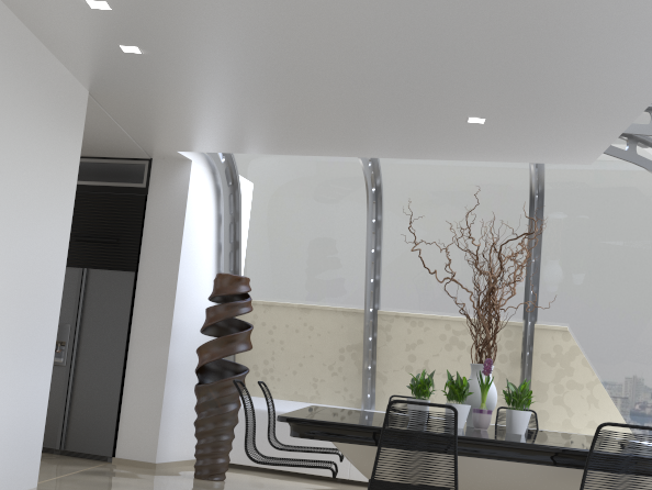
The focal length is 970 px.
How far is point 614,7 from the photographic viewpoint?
15.7 ft

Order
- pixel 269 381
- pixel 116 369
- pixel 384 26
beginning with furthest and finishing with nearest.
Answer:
pixel 269 381 > pixel 116 369 > pixel 384 26

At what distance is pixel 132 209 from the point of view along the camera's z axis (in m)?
9.35

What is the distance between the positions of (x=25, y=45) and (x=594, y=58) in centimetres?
336

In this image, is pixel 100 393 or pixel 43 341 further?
pixel 100 393

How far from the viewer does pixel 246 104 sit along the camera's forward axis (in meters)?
7.16

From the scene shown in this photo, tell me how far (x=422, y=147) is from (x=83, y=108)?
264 centimetres

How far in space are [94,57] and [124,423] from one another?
12.8 ft

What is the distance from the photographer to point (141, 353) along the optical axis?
9077 millimetres

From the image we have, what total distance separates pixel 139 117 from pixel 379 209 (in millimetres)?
2758

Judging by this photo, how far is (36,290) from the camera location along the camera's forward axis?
652 centimetres

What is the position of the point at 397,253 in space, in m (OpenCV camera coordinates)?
(0.71, 0.08, 9.64)

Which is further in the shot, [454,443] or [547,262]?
[547,262]

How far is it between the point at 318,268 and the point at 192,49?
4.17m

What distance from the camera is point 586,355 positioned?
9187mm

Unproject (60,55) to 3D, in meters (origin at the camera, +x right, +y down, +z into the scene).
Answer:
(-1.74, -1.24, 6.46)

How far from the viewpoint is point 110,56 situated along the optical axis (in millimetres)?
6377

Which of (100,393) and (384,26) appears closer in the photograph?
(384,26)

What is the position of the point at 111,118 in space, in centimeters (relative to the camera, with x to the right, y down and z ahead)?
(-175, -103, 798)

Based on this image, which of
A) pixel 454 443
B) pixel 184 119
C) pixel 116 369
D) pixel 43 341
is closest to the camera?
pixel 454 443

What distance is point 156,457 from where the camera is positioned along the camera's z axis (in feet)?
29.1

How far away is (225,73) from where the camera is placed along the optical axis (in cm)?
646

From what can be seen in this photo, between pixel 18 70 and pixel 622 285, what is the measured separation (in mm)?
5730
